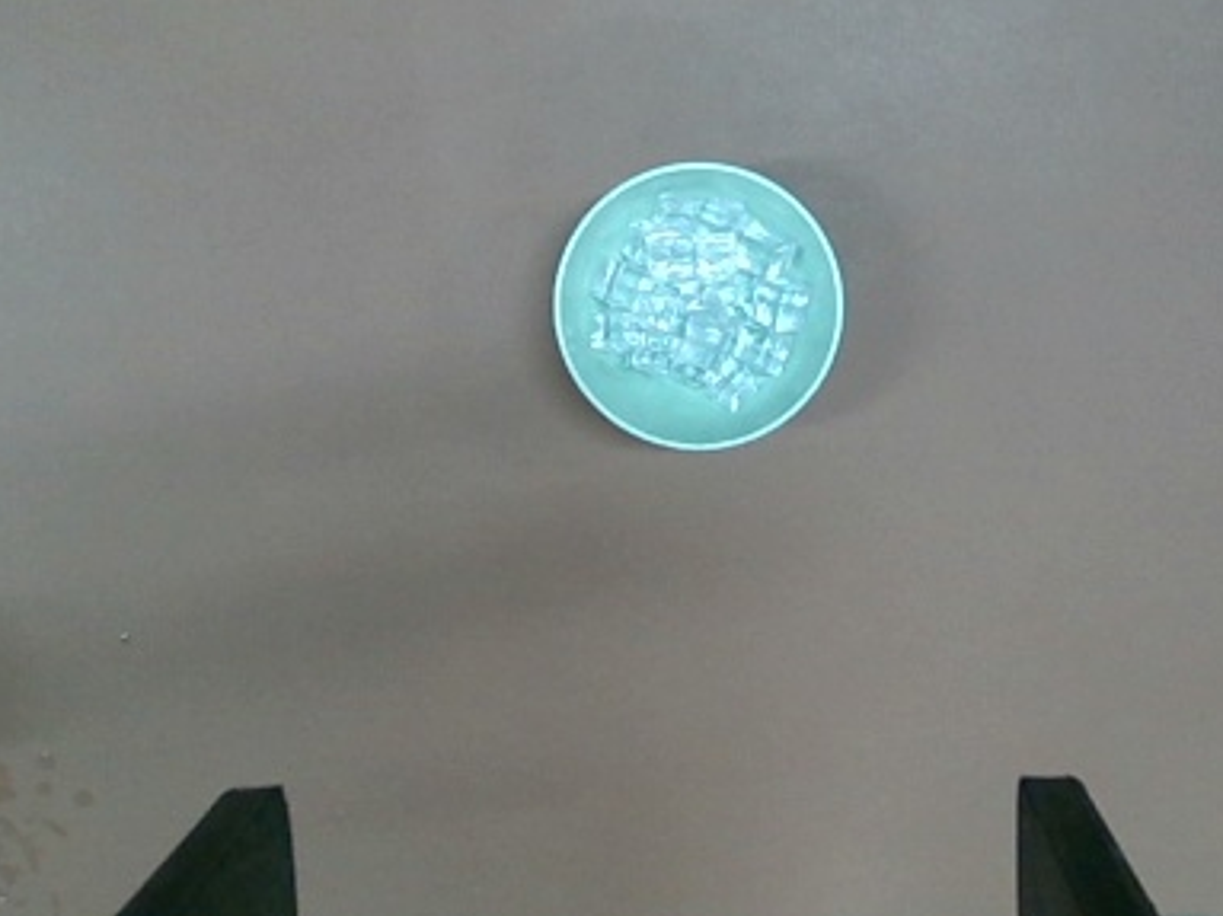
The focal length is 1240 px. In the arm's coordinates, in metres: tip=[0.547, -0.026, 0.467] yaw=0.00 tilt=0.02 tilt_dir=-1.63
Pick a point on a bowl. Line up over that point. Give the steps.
Bowl: pixel (649, 406)
Where the gripper would land: (708, 360)
Offset right in the picture ≈ -0.028 m
Offset up in the picture ≈ -0.022 m
Picture right, in the arm's axes = (cos(yaw), sin(yaw)) = (cos(0.00), sin(0.00)) = (1.000, 0.000)
Picture up, in the arm's axes = (-sin(yaw), cos(yaw)) = (0.000, 1.000)
Move = offset right × picture right + offset up × picture up = -0.028 × (1.000, 0.000) + (-0.022) × (0.000, 1.000) = (-0.028, -0.022) m
Goal = tip + move = (0.547, -0.026) + (-0.028, -0.022) = (0.519, -0.048) m
Distance to move = √((-0.028)² + (-0.022)²) = 0.036 m
Lined up before the move (within 0.02 m)? 0.036 ≥ 0.02, so no
